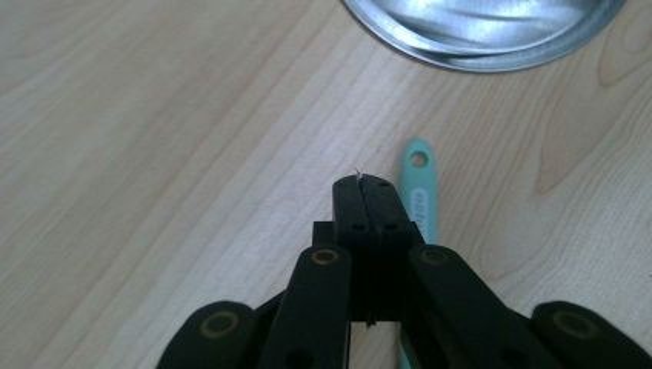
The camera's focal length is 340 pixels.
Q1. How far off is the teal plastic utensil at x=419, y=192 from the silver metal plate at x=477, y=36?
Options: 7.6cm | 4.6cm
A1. 7.6cm

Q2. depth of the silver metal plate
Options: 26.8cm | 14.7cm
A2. 14.7cm

